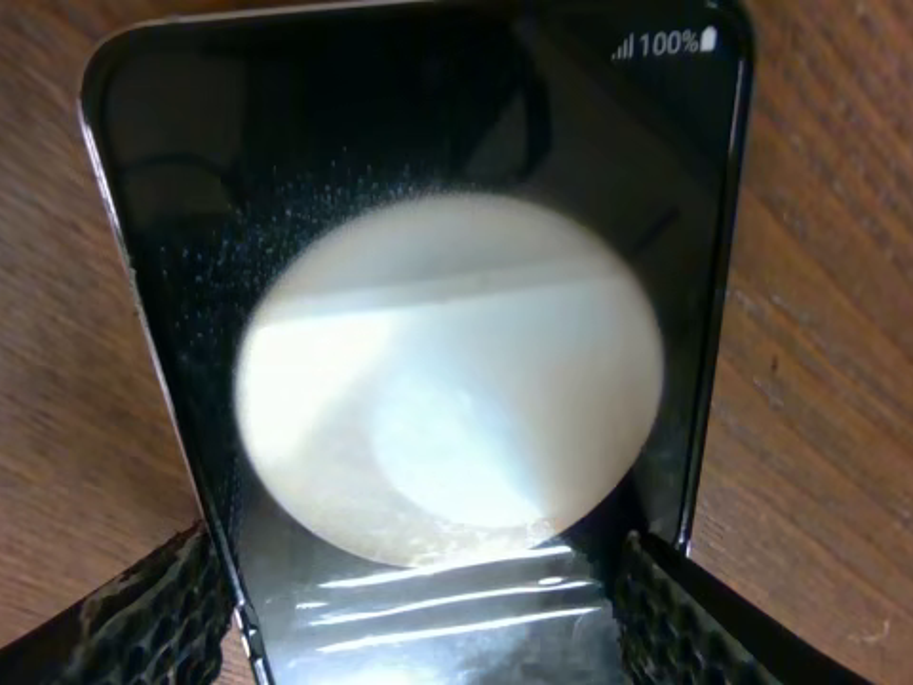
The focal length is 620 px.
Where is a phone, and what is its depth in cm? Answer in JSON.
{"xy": [278, 120], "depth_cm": 6.7}
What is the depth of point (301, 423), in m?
0.076
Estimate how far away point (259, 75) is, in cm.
6.6
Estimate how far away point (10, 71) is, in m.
0.069
